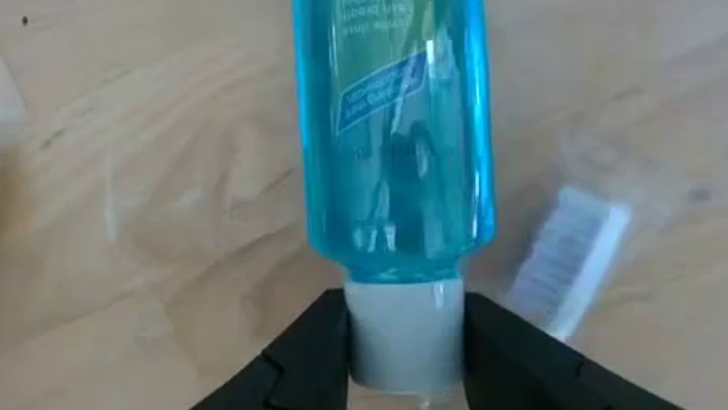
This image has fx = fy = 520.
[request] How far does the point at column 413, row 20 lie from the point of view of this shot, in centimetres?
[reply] 8.9 centimetres.
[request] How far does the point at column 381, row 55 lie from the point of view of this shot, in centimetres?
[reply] 9.0 centimetres.
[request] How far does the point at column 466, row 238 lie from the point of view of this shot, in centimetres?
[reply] 9.3 centimetres.
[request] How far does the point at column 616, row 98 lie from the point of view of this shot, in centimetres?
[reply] 11.7 centimetres.
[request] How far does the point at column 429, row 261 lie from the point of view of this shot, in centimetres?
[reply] 9.2 centimetres.
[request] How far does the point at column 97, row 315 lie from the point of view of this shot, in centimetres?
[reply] 12.1 centimetres.
